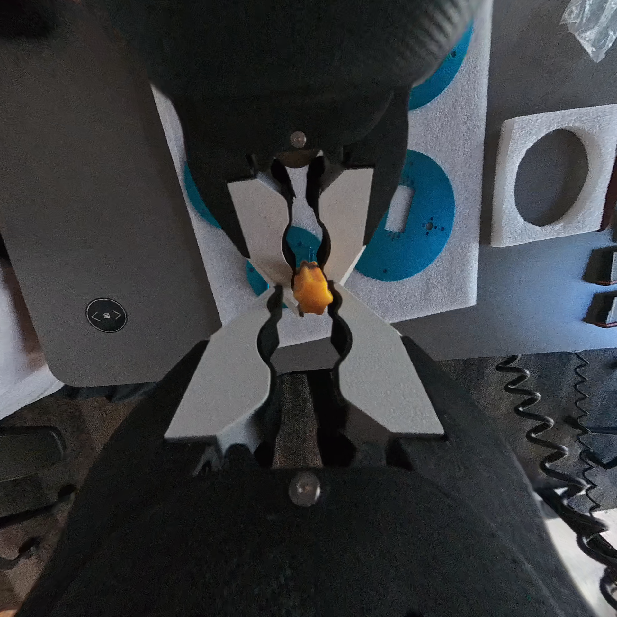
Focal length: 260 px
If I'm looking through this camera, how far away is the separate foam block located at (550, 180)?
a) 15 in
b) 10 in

b

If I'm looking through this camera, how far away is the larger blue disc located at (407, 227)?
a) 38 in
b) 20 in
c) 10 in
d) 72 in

c

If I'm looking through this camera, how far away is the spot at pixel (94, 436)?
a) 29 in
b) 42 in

b

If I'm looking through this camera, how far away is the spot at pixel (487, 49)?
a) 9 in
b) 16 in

a

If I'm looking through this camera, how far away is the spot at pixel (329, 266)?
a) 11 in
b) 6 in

b

